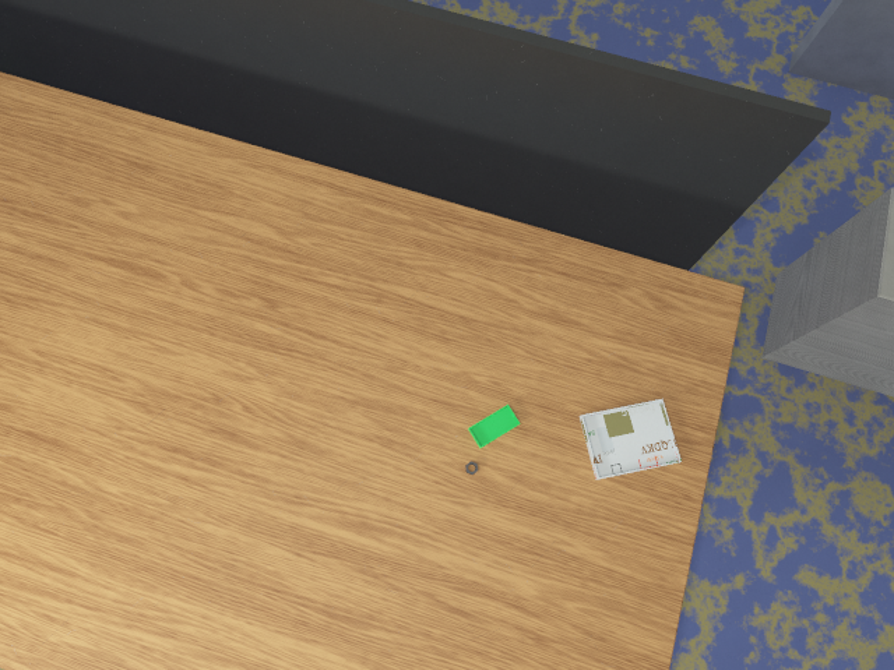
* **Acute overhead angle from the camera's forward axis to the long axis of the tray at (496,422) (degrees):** 59
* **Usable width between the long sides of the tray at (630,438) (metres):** 0.085
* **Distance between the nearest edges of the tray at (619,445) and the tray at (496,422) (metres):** 0.086
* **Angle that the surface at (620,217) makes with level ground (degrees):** 90
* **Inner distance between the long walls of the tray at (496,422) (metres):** 0.029
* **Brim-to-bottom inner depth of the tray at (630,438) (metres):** 0.011
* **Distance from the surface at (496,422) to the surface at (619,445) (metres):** 0.174
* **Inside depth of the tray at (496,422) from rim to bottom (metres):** 0.008
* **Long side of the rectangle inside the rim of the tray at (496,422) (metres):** 0.063
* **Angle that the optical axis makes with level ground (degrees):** 73
